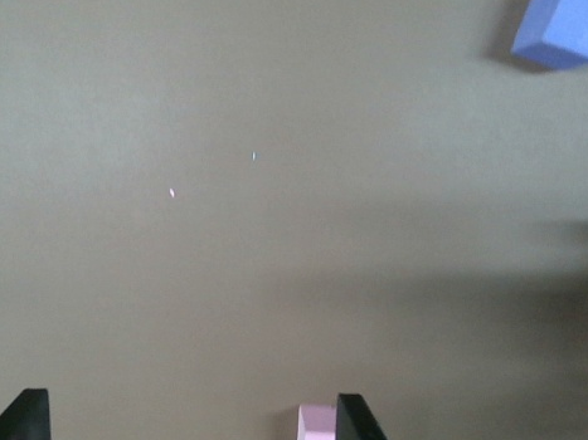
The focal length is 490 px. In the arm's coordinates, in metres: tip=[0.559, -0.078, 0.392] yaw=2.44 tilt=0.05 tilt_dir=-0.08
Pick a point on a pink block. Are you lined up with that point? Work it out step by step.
Pink block: at (316, 418)
Spot straight below the gripper: (229, 247)
Error right in the picture ≈ 0.099 m
Error up in the picture ≈ -0.198 m
Picture right, in the arm's axes = (cos(yaw), sin(yaw)) = (cos(2.44), sin(2.44)) = (-0.764, 0.645)
Picture up, in the arm's axes = (-sin(yaw), cos(yaw)) = (-0.645, -0.764)
Move = error right × picture right + error up × picture up = 0.099 × (-0.764, 0.645) + (-0.198) × (-0.645, -0.764) = (0.052, 0.215) m
Goal = tip + move = (0.559, -0.078) + (0.052, 0.215) = (0.611, 0.137) m
Distance to move = √(0.052² + 0.215²) = 0.221 m
Lined up (within 0.02 m)? 0.221 ≥ 0.02, so no
